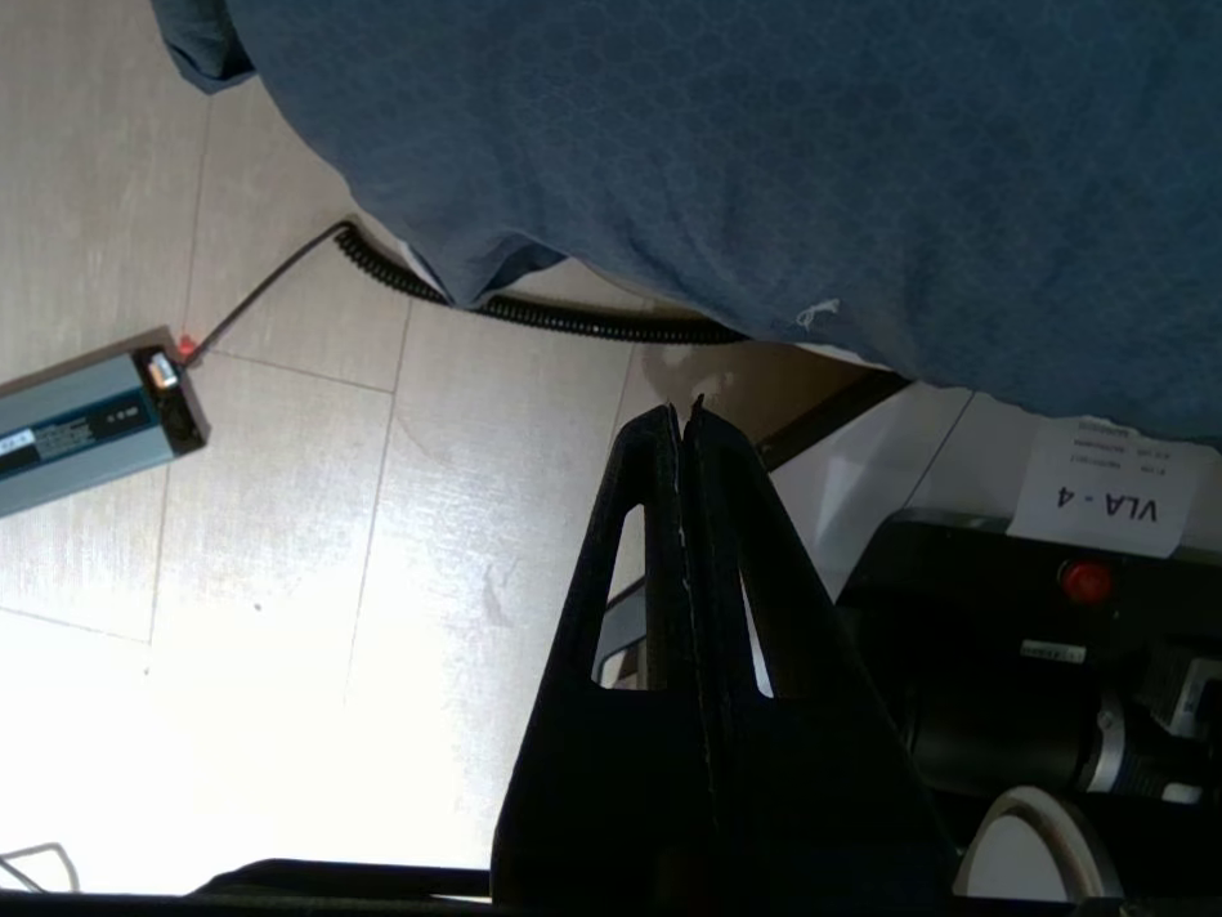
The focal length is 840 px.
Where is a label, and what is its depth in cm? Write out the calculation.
Position in the image: (1108, 496)
Edges: (1027, 471), (1189, 511)
Size in pixels = sqrt((1189 - 1027)^2 + (511 - 471)^2) = 167 px
Actual size ≈ 9.8 cm
Distance from the camera = focal length * actual size / size in pixels = 840 * 9.8 / 167 = 49.3 cm
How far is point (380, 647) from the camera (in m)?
0.828
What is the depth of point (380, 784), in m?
0.883
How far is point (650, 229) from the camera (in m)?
0.230
